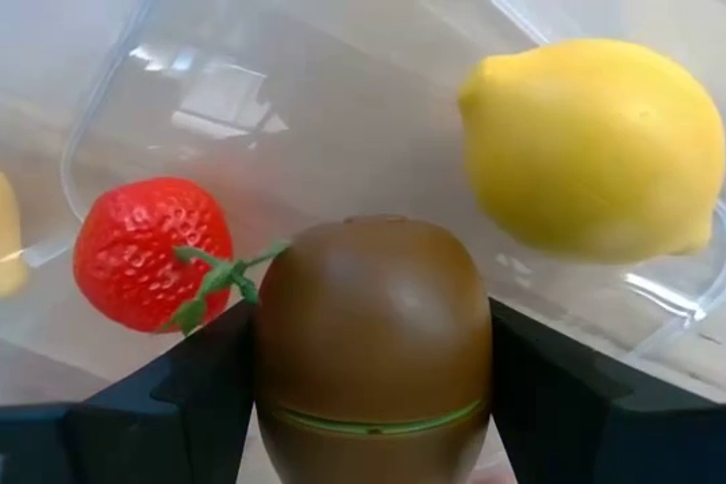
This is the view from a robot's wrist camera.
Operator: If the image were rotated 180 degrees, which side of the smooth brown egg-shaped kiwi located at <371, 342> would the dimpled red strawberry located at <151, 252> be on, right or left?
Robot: right
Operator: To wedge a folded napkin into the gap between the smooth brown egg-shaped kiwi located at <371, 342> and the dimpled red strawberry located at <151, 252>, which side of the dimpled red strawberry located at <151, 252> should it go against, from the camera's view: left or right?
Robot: right
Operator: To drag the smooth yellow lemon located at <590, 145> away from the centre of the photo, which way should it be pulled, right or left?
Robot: right
